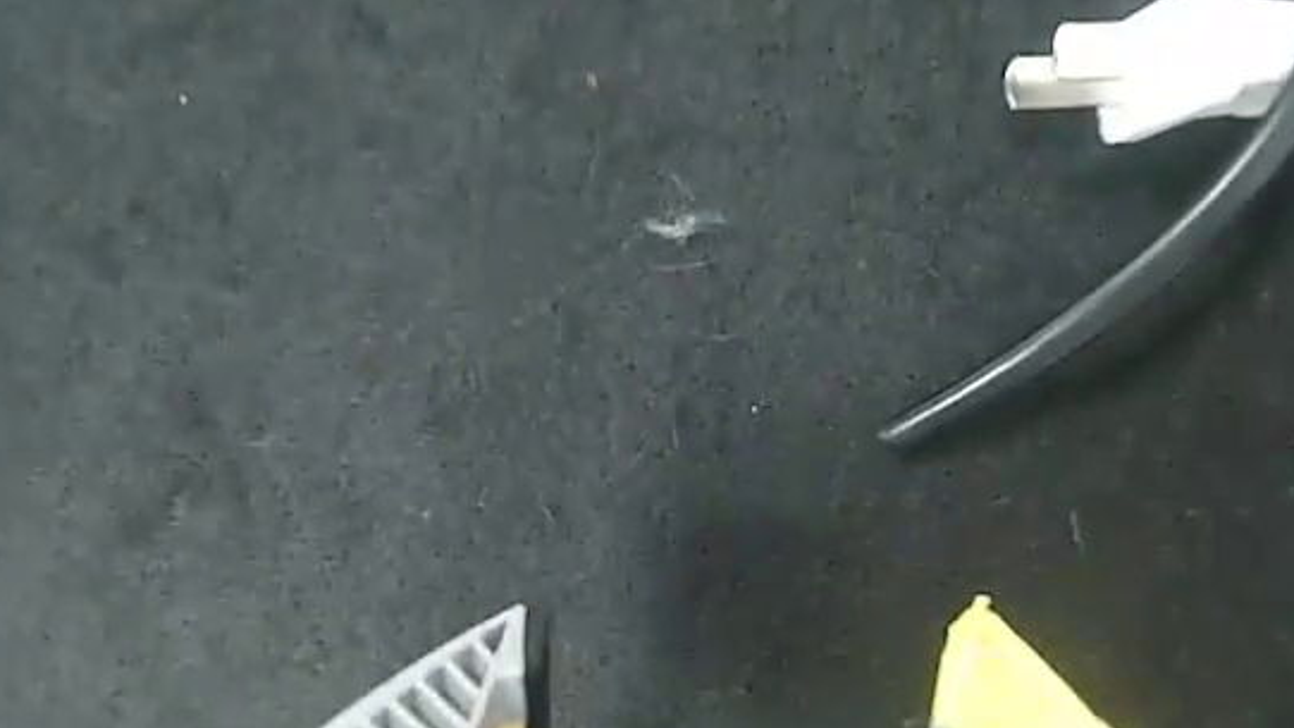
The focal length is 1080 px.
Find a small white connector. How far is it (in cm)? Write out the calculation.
Pixel: (1209, 51)
Endpoints: (1150, 5), (1175, 124)
Size in pixels = √((1175 - 1150)² + (124 - 5)²) = 122 px
Real size ≈ 1.4 cm
Distance from the camera = focal length × real size / size in pixels = 1080 × 1.4 / 122 = 12.4 cm
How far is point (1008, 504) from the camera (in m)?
0.147
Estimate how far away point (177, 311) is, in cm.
15.3
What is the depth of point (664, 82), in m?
0.145
